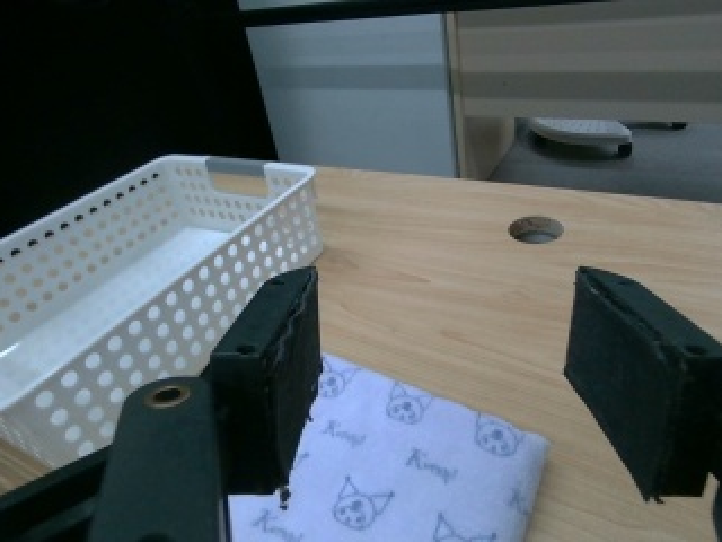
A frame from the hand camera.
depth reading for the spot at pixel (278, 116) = 1732 millimeters
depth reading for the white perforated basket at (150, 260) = 524 millimeters
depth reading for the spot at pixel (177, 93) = 1400 millimeters
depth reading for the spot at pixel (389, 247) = 464 millimeters
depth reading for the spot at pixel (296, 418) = 84 millimeters
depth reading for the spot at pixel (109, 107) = 1256 millimeters
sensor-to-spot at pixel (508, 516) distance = 217 millimeters
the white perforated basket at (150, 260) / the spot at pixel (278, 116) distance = 1319 millimeters
